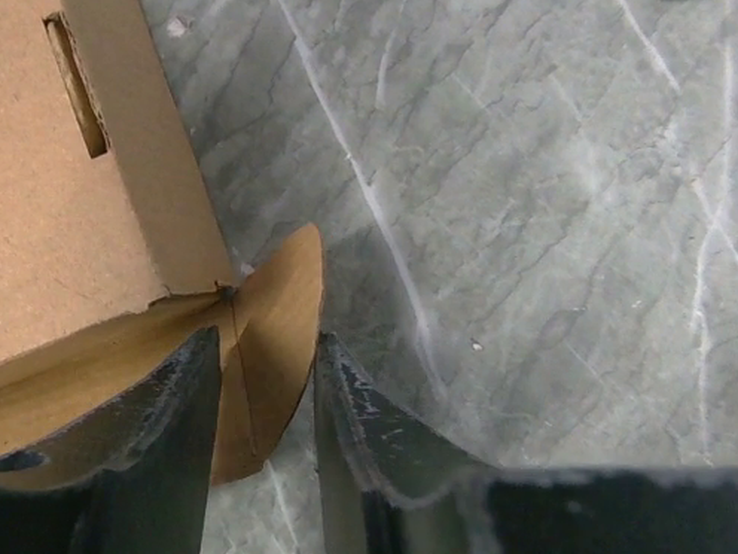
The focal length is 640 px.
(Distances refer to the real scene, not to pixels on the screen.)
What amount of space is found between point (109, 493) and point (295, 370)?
81 millimetres

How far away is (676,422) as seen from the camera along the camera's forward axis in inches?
6.41

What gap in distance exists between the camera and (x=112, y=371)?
0.157 metres

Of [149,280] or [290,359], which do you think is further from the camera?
[290,359]

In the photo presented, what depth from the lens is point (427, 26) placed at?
165mm

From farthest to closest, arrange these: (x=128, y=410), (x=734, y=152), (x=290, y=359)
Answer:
(x=734, y=152) > (x=290, y=359) > (x=128, y=410)

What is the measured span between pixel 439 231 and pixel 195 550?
94 mm

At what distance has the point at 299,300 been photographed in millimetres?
142

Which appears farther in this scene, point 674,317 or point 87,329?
point 674,317

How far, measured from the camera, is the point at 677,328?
0.163 m

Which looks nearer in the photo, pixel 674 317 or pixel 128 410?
pixel 128 410

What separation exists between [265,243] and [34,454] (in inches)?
3.95

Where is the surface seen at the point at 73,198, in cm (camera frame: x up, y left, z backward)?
(1.5, 5.7, -11.7)

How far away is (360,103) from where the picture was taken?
16.6 cm

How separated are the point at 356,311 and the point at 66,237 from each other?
7.5 cm

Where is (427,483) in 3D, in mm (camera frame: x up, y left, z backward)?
(-21, -6, -68)

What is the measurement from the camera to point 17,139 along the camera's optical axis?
0.118 metres

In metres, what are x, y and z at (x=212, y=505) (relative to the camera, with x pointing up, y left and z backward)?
(-0.061, 0.042, -0.169)

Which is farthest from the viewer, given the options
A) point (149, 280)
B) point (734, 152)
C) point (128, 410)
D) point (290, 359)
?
point (734, 152)

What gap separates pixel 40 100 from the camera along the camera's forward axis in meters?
0.117

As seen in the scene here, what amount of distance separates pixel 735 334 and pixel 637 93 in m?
0.062

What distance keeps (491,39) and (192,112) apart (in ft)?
0.260

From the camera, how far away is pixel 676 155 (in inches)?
6.38
